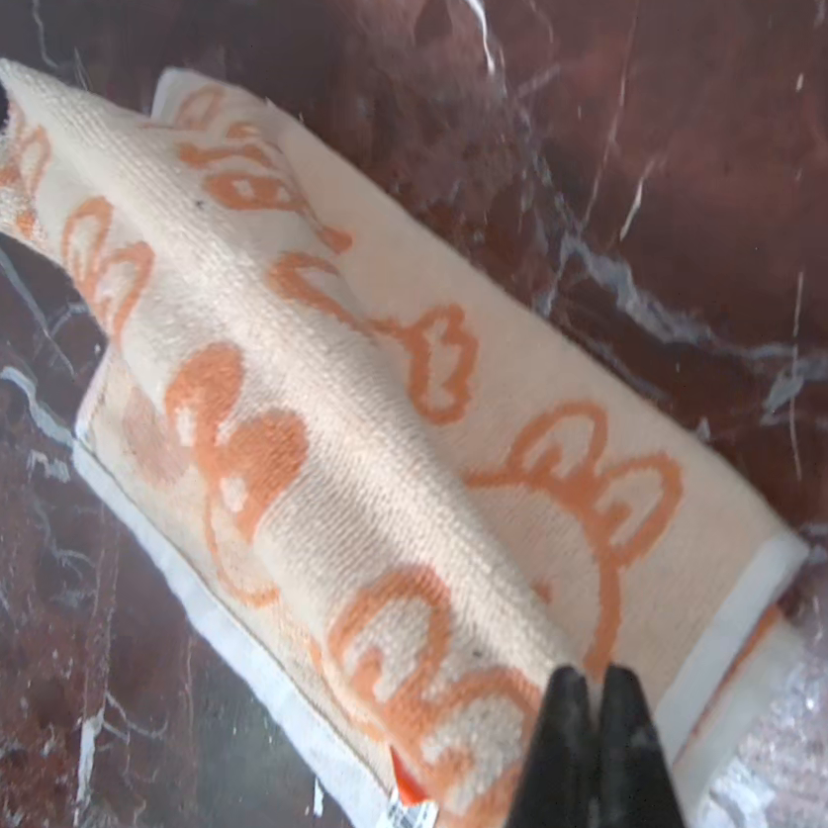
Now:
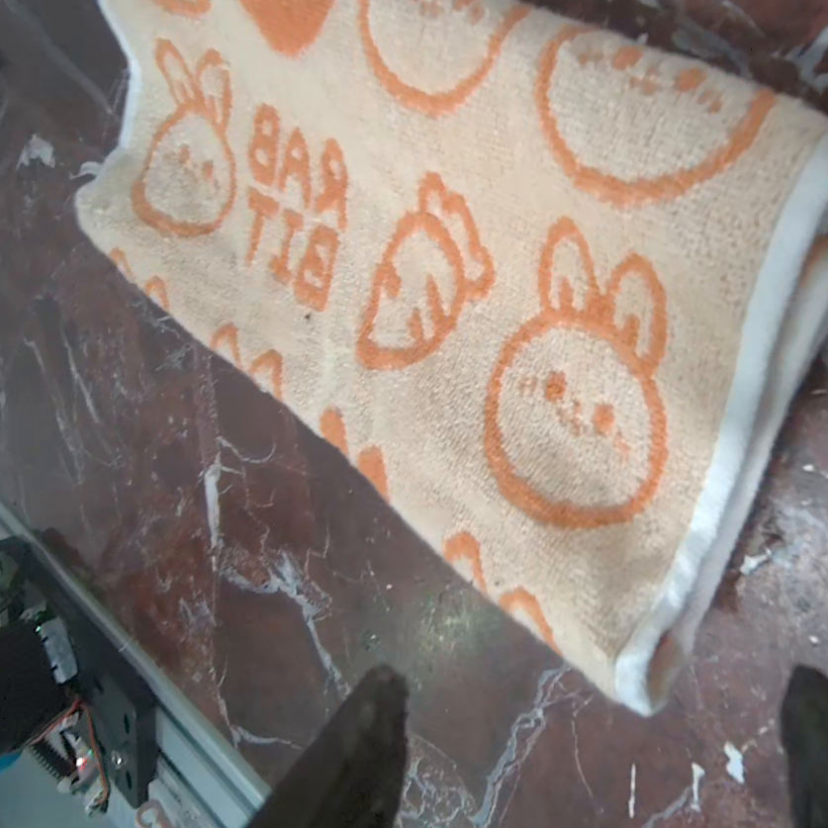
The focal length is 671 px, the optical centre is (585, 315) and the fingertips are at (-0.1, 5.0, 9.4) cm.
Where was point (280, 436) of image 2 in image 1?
[175, 717]
